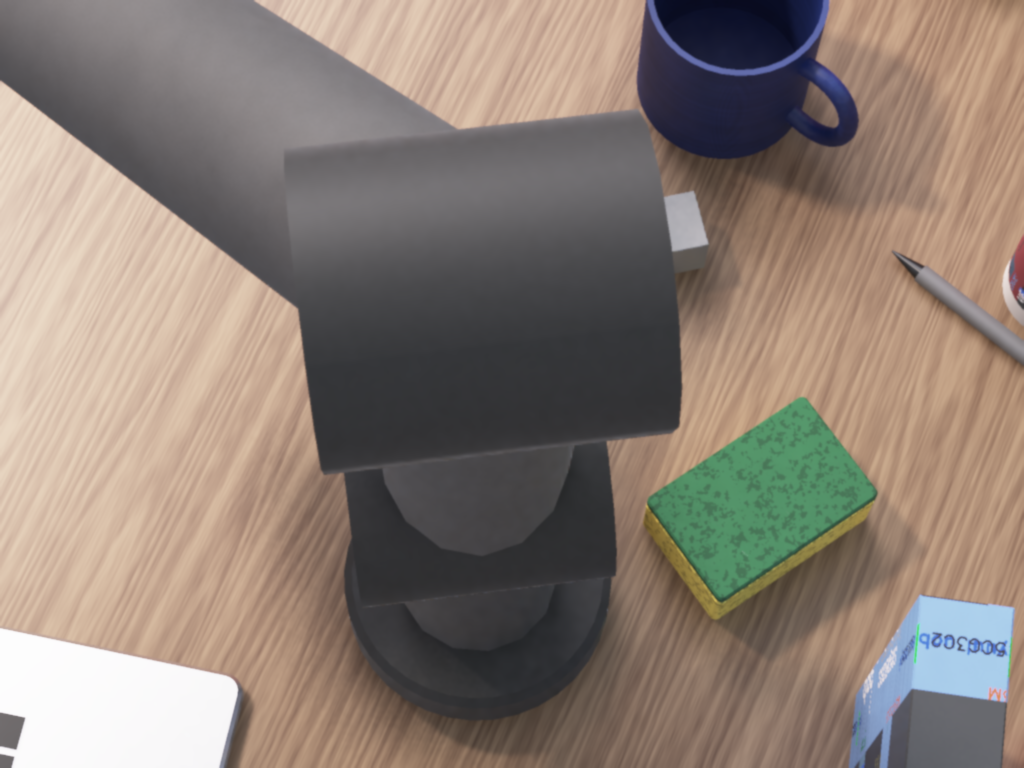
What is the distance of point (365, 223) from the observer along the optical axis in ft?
2.203

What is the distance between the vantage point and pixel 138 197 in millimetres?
1247

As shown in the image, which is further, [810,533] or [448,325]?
[810,533]

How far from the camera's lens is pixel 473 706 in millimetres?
1126

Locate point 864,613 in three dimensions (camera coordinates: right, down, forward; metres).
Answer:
(0.171, 0.111, 1.175)

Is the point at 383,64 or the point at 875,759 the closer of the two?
the point at 875,759

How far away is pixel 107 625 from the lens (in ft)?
3.842

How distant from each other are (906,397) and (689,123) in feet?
0.577

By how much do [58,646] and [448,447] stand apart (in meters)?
0.511

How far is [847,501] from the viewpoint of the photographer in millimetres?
1153

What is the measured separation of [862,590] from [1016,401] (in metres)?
0.127

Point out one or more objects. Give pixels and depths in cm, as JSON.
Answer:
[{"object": "mug", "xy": [731, 98], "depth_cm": 119.1}]

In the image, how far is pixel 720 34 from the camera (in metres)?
1.276

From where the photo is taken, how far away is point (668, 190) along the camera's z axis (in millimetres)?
1250

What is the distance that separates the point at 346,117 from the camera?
729 millimetres

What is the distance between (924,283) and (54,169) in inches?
17.68

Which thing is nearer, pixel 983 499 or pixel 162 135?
pixel 162 135

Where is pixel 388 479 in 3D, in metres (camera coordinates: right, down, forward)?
(-0.047, 0.036, 0.924)
